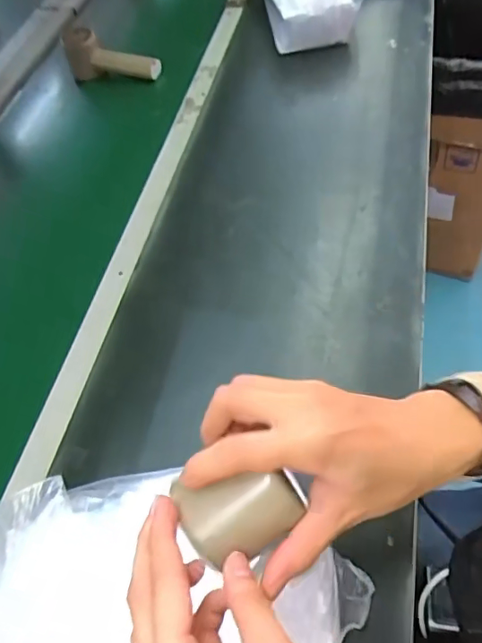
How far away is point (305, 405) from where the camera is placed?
0.275 m

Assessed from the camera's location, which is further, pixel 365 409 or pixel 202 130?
pixel 202 130

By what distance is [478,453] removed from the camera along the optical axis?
0.289 metres

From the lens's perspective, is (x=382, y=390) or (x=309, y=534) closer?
(x=309, y=534)

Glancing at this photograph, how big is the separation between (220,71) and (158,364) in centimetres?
47.3

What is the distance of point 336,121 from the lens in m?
0.675

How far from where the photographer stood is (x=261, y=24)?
2.658 feet

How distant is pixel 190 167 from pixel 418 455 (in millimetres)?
452

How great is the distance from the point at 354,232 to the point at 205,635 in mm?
412

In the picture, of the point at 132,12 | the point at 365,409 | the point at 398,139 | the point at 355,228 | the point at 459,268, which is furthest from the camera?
the point at 132,12

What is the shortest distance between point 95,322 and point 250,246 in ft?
0.596

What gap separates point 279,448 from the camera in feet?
0.843

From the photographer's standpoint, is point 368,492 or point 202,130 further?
point 202,130

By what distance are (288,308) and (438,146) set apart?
0.775 metres

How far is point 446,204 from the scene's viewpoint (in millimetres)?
1182

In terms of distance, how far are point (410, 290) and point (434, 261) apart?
896 millimetres

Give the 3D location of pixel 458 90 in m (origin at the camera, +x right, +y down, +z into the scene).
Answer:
(0.401, -0.428, 0.952)

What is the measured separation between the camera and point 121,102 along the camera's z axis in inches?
30.36

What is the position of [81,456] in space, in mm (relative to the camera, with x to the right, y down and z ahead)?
(-140, 118, 453)

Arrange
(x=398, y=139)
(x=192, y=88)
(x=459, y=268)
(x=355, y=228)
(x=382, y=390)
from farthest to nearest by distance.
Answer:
(x=459, y=268) → (x=192, y=88) → (x=398, y=139) → (x=355, y=228) → (x=382, y=390)

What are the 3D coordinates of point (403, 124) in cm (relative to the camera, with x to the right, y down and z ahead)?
(20.4, -24.7, 64.7)

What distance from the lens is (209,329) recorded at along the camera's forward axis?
50.2cm

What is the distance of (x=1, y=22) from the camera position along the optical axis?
3.758 feet
